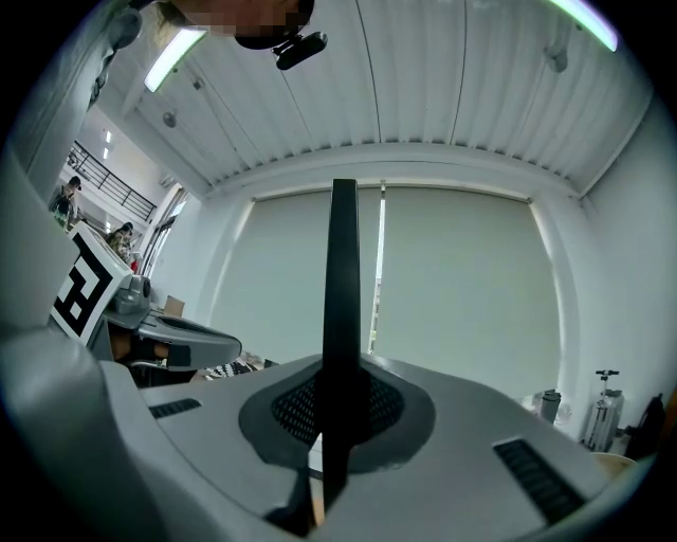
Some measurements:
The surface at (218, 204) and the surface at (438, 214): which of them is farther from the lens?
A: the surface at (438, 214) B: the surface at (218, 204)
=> B: the surface at (218, 204)
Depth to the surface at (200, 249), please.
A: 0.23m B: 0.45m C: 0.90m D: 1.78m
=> D: 1.78m
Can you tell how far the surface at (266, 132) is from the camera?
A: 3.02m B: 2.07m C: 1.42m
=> C: 1.42m
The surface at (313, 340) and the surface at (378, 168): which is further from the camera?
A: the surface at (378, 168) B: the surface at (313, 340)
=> A: the surface at (378, 168)
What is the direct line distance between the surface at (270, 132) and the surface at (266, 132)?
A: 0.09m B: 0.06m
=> B: 0.06m
